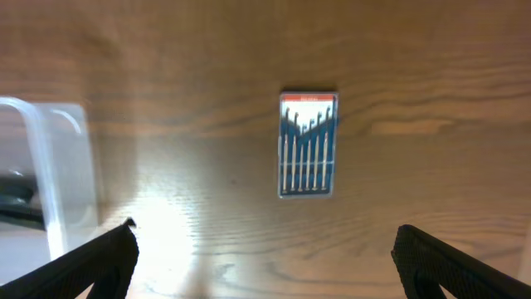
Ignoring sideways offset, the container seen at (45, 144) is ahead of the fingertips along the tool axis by 213 mm.
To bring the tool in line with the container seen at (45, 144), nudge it left.
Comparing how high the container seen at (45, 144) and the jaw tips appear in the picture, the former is higher.
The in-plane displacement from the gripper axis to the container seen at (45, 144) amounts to 257 mm left and 54 mm down.
